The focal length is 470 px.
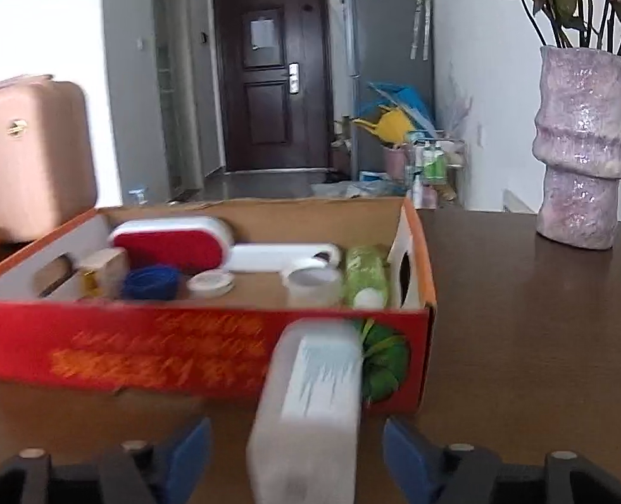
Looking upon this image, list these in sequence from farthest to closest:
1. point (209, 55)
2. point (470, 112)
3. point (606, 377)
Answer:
1. point (209, 55)
2. point (470, 112)
3. point (606, 377)

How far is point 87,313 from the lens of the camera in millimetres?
250

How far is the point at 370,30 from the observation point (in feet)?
9.11

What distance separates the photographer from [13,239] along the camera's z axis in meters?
0.59

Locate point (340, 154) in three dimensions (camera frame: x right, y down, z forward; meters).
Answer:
(0.281, -0.926, 4.397)

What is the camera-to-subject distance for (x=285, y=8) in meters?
4.32

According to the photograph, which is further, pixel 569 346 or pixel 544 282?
pixel 544 282

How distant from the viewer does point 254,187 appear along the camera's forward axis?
4.22 metres

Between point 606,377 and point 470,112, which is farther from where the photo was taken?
point 470,112

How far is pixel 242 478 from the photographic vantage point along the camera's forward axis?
0.691ft

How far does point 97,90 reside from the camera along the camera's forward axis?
8.381 ft

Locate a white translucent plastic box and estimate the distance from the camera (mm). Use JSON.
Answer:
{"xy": [306, 427], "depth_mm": 163}

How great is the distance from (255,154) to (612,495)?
195.64 inches

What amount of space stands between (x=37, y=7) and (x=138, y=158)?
1.31 m

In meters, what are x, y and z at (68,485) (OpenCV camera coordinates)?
(-0.048, 0.044, 0.075)

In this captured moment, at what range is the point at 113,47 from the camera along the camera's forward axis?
2.61 m

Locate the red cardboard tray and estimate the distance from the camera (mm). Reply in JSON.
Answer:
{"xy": [145, 351], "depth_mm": 255}

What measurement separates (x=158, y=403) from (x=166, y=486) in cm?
19.9

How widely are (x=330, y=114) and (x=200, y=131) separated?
51.78 inches
